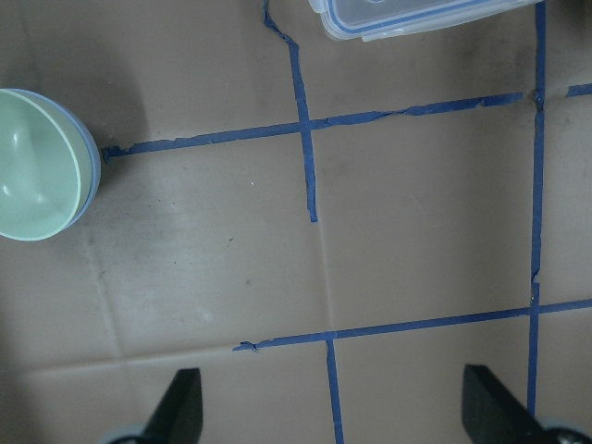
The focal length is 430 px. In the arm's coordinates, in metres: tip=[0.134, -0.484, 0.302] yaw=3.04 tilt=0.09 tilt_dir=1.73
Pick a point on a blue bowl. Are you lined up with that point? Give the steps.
Blue bowl: pixel (91, 180)
Going straight down, the gripper lands at: (304, 224)
Error right in the image ≈ -0.193 m
Error up in the image ≈ 0.057 m
Image right, in the arm's axes = (cos(yaw), sin(yaw)) = (cos(3.04), sin(3.04)) = (-0.995, 0.101)
Image up, in the arm's axes = (-sin(yaw), cos(yaw)) = (-0.101, -0.995)
Move = error right × image right + error up × image up = -0.193 × (-0.995, 0.101) + 0.057 × (-0.101, -0.995) = (0.186, -0.076) m
New position = tip + move = (0.134, -0.484) + (0.186, -0.076) = (0.320, -0.560) m
Length of the move = √(0.186² + (-0.076)²) = 0.201 m
Lined up (within 0.02 m)? 0.201 ≥ 0.02, so no
